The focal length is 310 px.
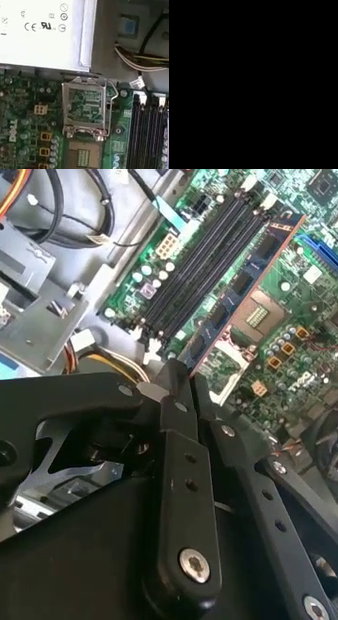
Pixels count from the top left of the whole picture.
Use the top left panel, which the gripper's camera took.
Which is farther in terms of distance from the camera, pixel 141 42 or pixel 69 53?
pixel 141 42

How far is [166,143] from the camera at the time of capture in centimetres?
33.4

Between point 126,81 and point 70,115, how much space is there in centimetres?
7.5

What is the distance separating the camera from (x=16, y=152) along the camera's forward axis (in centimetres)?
38.1

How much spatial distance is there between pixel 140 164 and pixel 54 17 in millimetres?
199

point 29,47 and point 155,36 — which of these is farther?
point 155,36

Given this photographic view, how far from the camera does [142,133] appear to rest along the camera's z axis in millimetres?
346

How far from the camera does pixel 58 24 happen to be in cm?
22.4

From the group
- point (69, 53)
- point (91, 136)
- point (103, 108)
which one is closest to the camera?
point (69, 53)

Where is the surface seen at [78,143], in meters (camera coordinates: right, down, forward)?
(-0.007, 0.068, 0.363)

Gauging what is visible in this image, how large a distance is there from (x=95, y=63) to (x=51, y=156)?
0.573 ft

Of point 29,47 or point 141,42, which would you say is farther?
point 141,42

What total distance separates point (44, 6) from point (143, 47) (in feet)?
0.531

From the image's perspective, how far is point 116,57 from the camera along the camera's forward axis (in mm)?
358

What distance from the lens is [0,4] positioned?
232 mm

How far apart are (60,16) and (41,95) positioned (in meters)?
0.166

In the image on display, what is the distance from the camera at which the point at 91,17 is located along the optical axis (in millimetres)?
219

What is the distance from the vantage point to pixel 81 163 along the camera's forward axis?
36.5 centimetres

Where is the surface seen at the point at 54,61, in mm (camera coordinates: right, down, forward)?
(-20, -15, 224)

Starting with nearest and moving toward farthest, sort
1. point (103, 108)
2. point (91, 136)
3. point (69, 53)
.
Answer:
point (69, 53), point (103, 108), point (91, 136)

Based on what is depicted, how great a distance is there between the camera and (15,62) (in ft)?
0.752

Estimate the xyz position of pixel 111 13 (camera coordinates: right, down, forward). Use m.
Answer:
(0.026, -0.066, 0.302)

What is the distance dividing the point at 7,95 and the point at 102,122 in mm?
114
